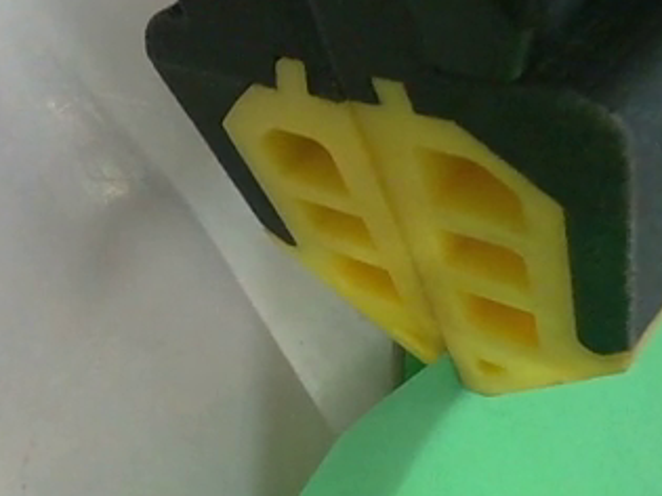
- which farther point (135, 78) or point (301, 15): Point (135, 78)
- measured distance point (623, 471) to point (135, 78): 11.8 cm
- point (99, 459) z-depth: 12.0 cm
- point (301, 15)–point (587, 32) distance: 2.3 cm
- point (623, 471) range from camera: 15.7 cm
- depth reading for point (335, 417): 14.5 cm
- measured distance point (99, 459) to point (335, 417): 4.3 cm
